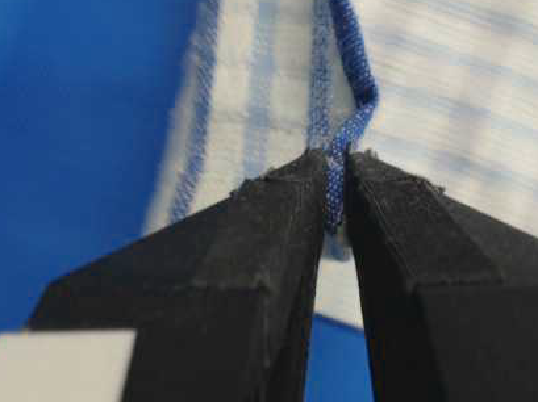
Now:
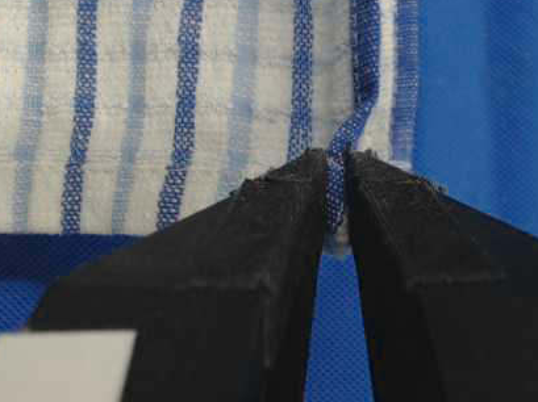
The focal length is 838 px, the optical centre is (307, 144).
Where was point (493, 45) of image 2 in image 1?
out of view
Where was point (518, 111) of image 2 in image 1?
out of view
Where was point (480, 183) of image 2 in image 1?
out of view
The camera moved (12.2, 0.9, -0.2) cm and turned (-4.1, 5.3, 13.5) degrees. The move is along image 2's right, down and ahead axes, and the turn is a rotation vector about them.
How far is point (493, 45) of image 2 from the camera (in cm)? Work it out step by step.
Same point in image 1: out of view, so can't triangulate
Depth ≈ 24.5 cm
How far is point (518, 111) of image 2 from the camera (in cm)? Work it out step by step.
Same point in image 1: out of view, so can't triangulate
Depth ≈ 24.5 cm
